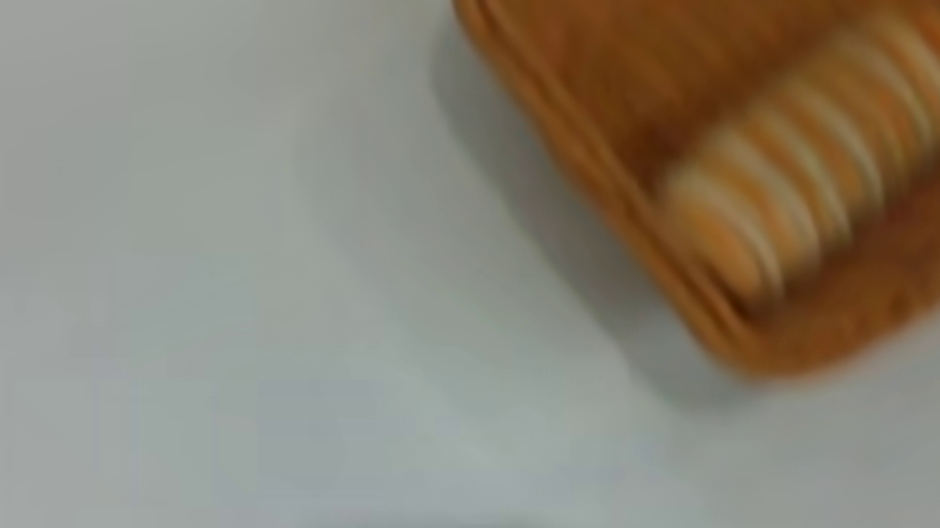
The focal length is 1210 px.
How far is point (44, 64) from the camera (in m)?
0.492
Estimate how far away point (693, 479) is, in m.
0.479
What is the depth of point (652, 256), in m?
0.406
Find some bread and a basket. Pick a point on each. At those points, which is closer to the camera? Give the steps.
Bread: pixel (808, 151), depth ≈ 44.0 cm
Basket: pixel (630, 12), depth ≈ 49.5 cm
Compare the depths: 44.0 < 49.5
Closer to the camera: bread
